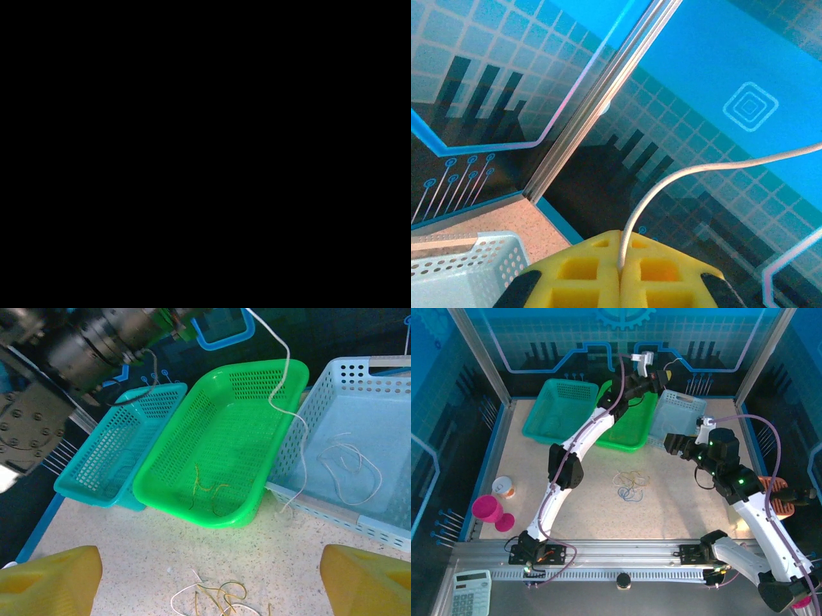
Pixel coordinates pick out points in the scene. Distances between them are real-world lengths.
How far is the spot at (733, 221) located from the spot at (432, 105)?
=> around 53.8 cm
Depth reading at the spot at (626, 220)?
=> around 59.0 cm
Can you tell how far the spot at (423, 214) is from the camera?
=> around 41.5 cm
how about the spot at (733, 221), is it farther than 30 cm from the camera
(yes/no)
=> yes
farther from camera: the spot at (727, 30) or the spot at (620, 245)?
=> the spot at (727, 30)
